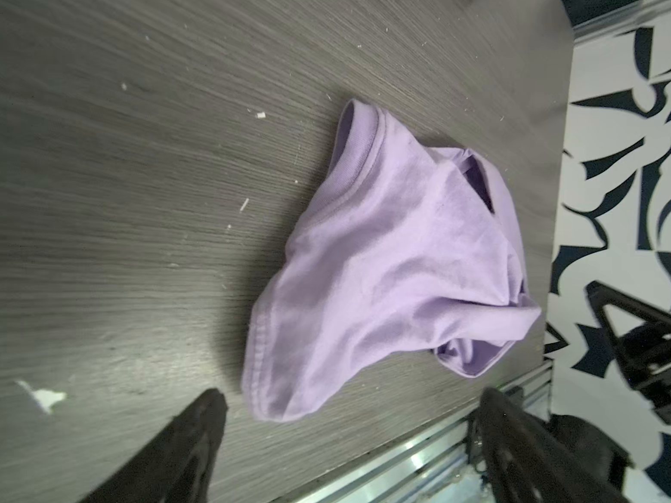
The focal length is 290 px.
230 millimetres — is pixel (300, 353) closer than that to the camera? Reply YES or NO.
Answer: YES
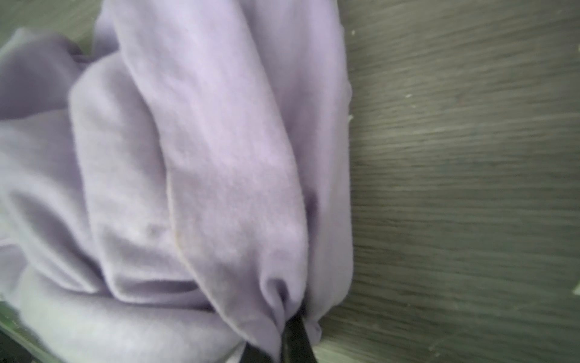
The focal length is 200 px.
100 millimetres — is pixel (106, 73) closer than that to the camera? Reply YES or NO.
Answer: YES
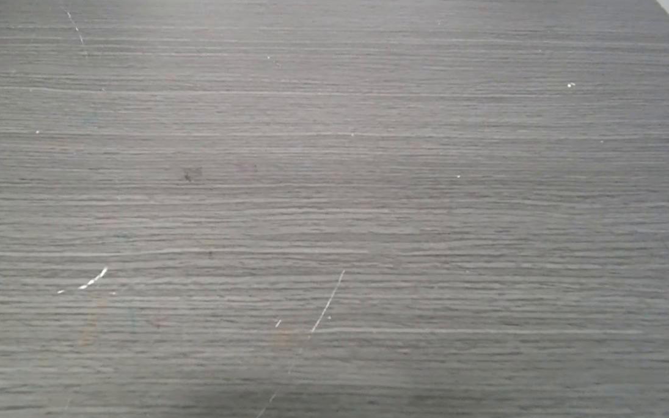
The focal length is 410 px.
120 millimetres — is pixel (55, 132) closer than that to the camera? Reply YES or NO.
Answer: NO
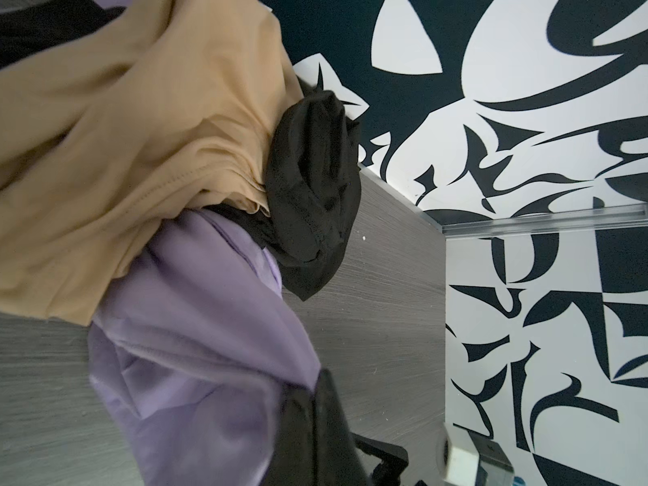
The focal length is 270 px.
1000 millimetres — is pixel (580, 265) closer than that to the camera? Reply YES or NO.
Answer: YES
